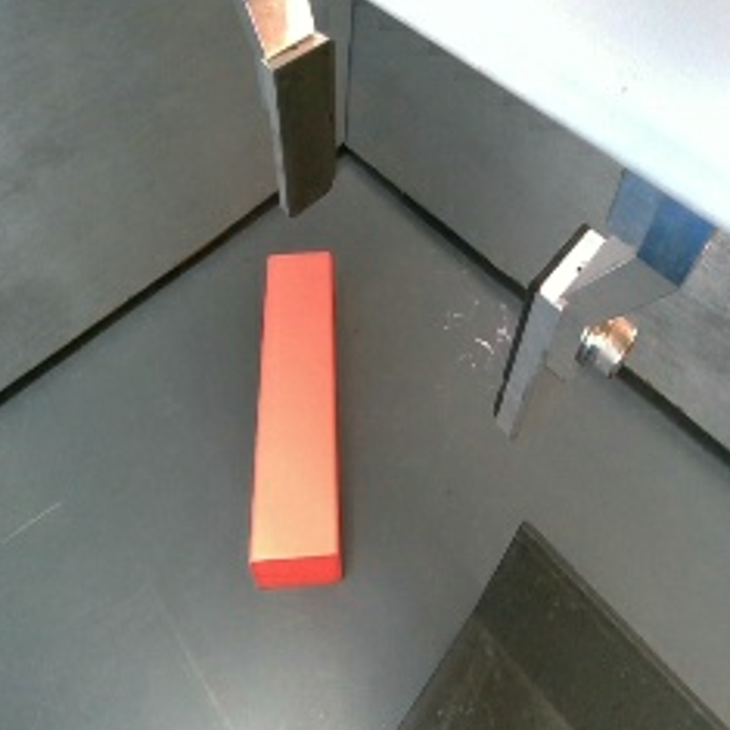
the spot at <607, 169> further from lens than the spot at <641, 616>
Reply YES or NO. YES.
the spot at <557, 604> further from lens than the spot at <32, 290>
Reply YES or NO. NO.
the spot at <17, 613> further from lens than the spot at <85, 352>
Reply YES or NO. NO.
